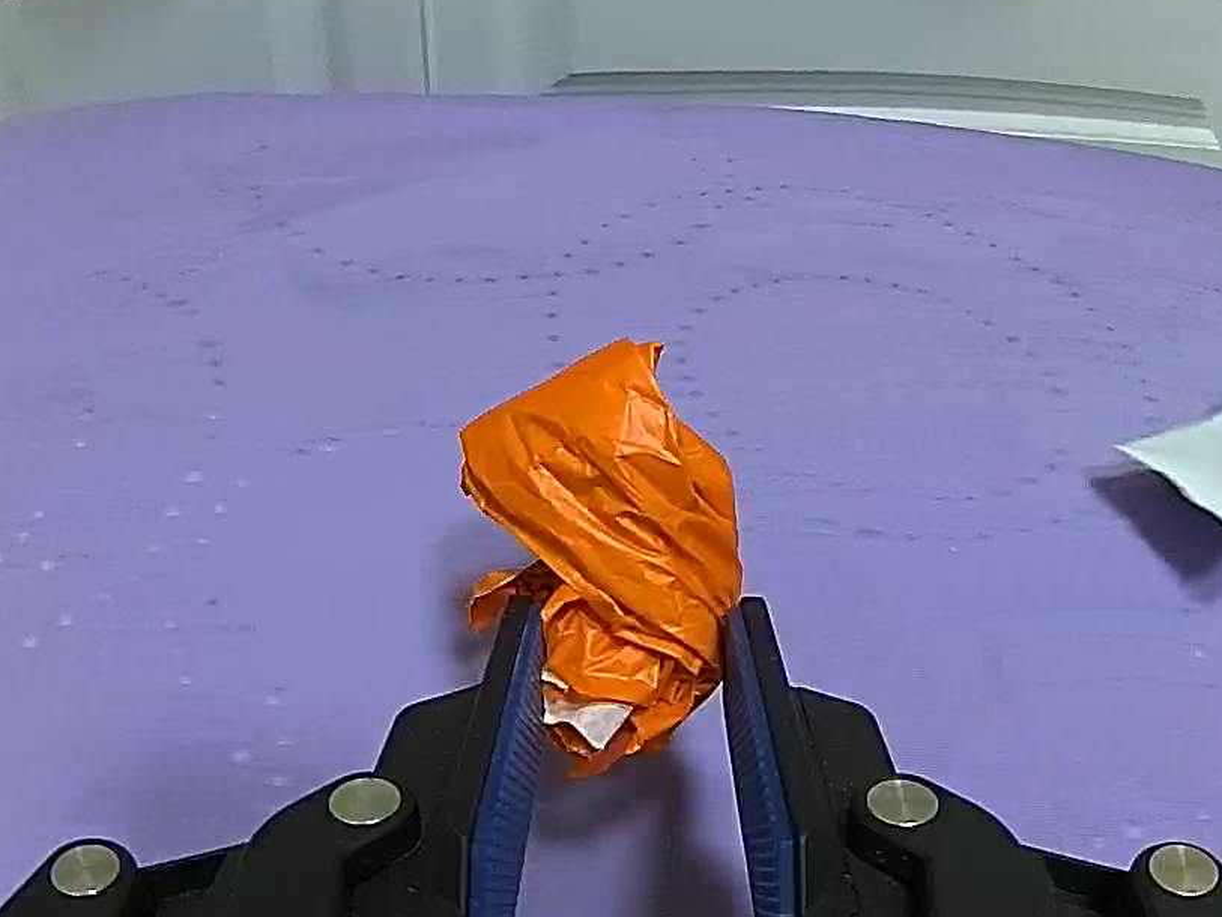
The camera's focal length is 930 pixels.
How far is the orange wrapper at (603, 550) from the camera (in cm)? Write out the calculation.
Real span ≈ 5.1 cm
Edge pixels: (518, 397), (691, 710)
Span in the image = √((691 - 518)² + (710 - 397)²) = 358 px
Distance from the camera = focal length · real span / span in the image = 930 · 5.1 / 358 = 13.2 cm
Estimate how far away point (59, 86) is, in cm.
52.8
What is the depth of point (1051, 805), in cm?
14.7
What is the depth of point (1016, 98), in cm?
69.7
